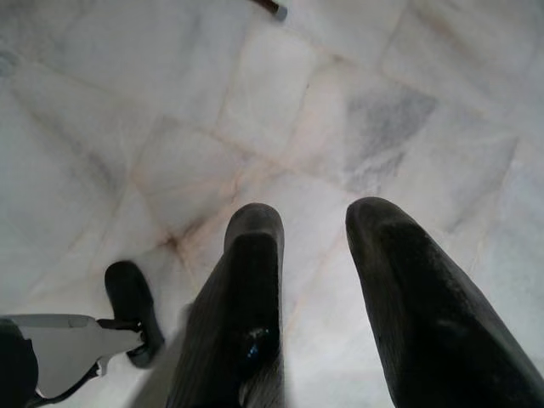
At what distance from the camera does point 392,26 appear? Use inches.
28.1 in
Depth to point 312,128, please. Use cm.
67.7 cm
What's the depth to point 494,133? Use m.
0.696 m
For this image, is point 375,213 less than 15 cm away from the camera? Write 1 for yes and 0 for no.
1
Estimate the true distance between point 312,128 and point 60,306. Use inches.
22.9 in
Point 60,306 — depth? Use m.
0.623 m
